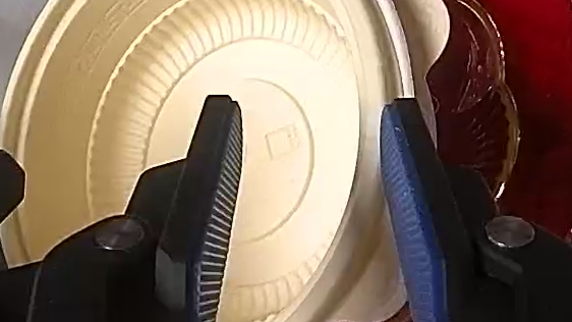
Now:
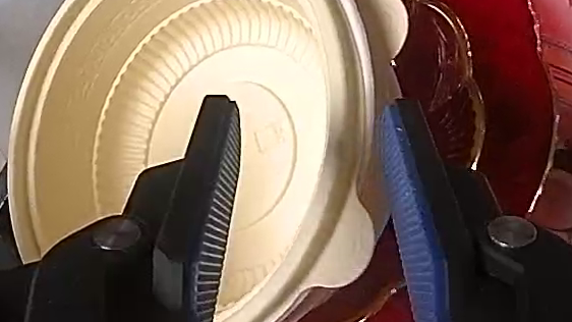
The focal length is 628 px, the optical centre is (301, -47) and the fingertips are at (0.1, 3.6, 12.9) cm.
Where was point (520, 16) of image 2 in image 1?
[560, 17]
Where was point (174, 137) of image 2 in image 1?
[176, 135]
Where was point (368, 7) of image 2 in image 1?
[404, 3]
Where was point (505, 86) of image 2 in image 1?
[539, 91]
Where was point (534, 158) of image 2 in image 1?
out of view
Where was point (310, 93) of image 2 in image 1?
[332, 94]
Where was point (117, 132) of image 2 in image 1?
[114, 130]
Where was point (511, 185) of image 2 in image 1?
[544, 198]
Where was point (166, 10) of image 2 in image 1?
out of view
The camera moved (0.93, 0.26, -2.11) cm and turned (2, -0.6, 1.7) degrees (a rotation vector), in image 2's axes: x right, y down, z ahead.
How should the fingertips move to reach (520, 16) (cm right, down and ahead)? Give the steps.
In image 1: (560, 17)
Lens distortion: too large to triangulate
Estimated depth ≈ 19.7 cm
Right of the camera ≈ 7.2 cm
Down from the camera ≈ 2.1 cm
From the fingertips = (right, down, depth) - fingertips = (7.2, 2.1, 19.7) - (0.1, 3.6, 12.9) = (7.1, -1.5, 6.8) cm
Is that point where the fingertips would close? no
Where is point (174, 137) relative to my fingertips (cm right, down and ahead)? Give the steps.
In image 1: (176, 135)
Lens distortion: small
With the camera's turn undone = (176, 135) rotated by (-2, 0.6, -1.7) degrees = (187, 162)
Parallax in y = 162 - 137 = 25 px
Pixels from centre = 162 - (-47) = 209 px
Depth = (focal length * move down - pixels from centre * move ahead) / parallax = (628 * 0.26 - 209 * (-2.11)) / 25 = (163.28 - (-440.99)) / 25 = 604.27 / 25 = 24.2 cm
Right of the camera ≈ -5.1 cm
Down from the camera ≈ 7.4 cm
From the fingertips = (right, down, depth) - fingertips = (-5.1, 7.4, 24.2) - (0.1, 3.6, 12.9) = (-5.2, 3.8, 11.3) cm
Is that point where the fingertips would close? no
